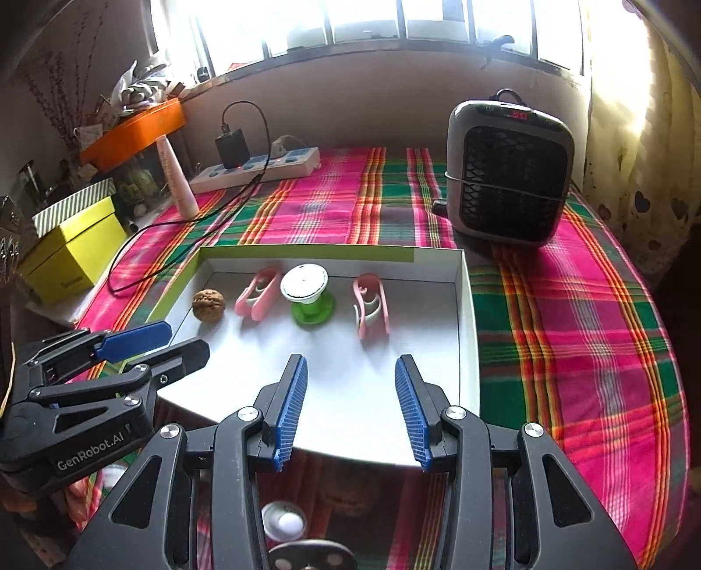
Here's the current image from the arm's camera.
How far apart, point to point, are the spot at pixel x=417, y=226 and the spot at pixel x=479, y=84, in cm? No need to be exact.
Answer: 39 centimeters
Which is at a greater distance from the camera, the spot at pixel x=274, y=458 or the spot at pixel x=569, y=251?
Answer: The spot at pixel x=569, y=251
how far apart the spot at pixel x=286, y=194 and the spot at pixel x=274, y=458
Use cm. No need to be exact.
Answer: 35 centimeters
